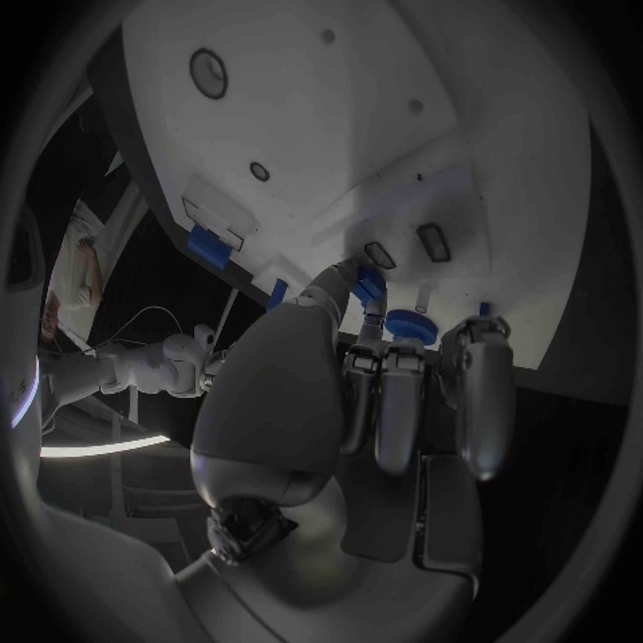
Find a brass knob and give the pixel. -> not in frame
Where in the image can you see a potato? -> not found
